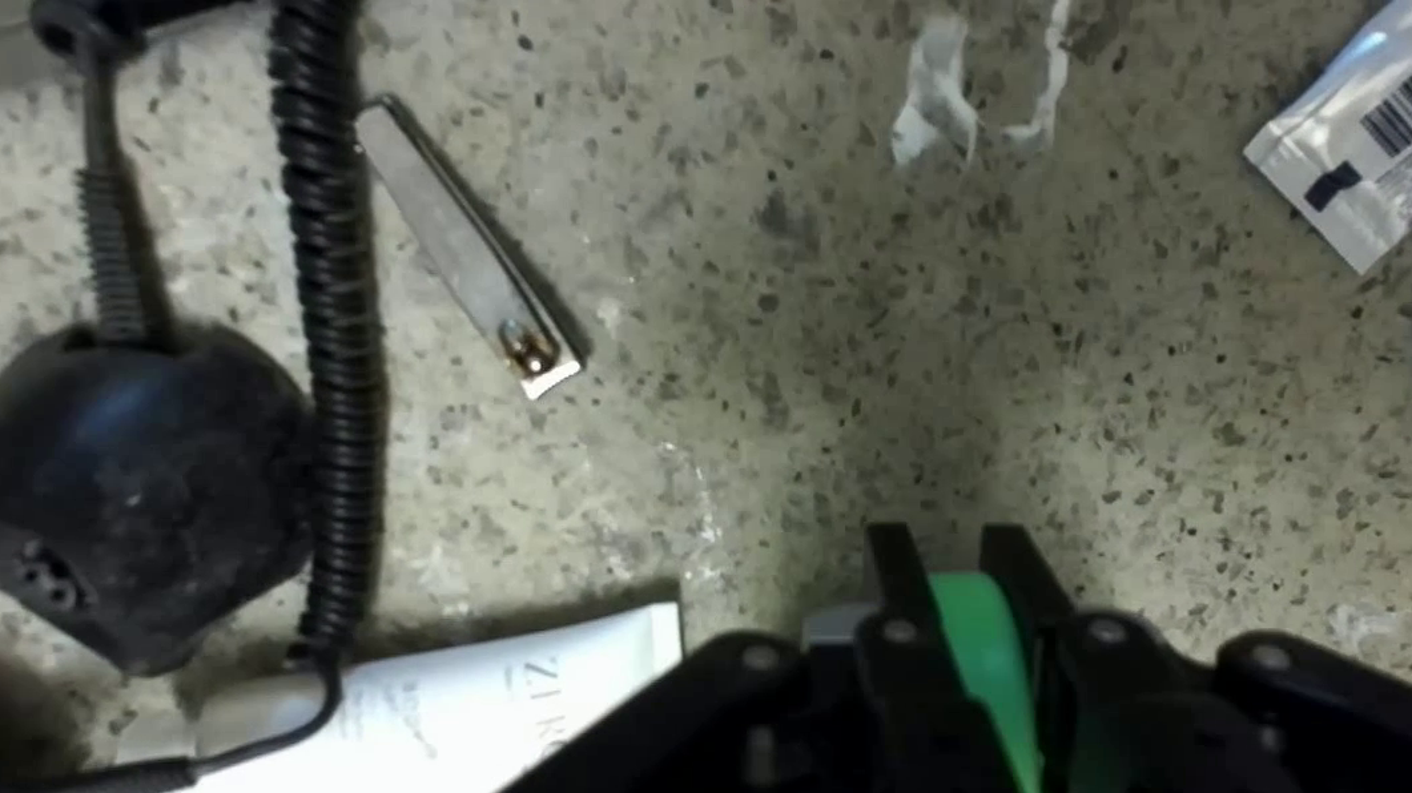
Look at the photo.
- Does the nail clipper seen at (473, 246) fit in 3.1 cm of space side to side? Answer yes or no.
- Yes.
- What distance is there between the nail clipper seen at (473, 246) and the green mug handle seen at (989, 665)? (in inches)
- Approximately 4.5 in.
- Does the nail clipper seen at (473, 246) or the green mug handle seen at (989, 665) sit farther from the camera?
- The nail clipper.
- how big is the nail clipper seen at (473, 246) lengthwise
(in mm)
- Approximately 58 mm.
